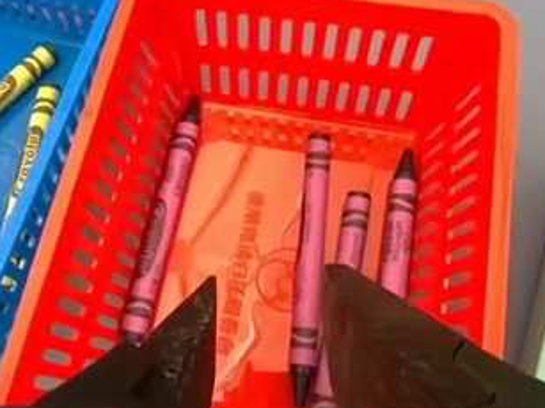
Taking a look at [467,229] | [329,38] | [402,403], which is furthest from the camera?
[329,38]

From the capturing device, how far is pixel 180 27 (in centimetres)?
18.5

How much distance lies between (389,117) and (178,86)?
76 millimetres

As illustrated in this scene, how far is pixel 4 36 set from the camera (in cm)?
22.7

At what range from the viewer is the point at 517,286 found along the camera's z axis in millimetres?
198

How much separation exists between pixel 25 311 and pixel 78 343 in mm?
28

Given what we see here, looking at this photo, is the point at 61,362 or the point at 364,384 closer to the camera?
the point at 364,384

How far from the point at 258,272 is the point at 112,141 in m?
0.066

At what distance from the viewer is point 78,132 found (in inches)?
6.02

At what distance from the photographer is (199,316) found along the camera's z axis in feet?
0.265

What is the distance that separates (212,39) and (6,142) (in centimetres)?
9.1

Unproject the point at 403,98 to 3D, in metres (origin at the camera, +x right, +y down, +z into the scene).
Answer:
(0.044, -0.036, 0.202)

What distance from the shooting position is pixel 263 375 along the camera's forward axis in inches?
7.27

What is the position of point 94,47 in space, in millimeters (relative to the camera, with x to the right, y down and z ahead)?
(-52, -46, 162)

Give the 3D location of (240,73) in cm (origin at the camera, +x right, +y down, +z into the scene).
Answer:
(-1.2, -4.6, 20.2)

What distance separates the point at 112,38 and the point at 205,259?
0.259 ft

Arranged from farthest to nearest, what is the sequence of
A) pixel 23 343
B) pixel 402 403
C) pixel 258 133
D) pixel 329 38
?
pixel 258 133 → pixel 329 38 → pixel 23 343 → pixel 402 403

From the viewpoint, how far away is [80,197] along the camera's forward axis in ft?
0.501

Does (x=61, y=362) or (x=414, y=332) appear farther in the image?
(x=61, y=362)

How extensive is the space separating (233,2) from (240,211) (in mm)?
70

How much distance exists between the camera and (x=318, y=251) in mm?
191

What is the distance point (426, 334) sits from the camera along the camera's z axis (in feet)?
0.260
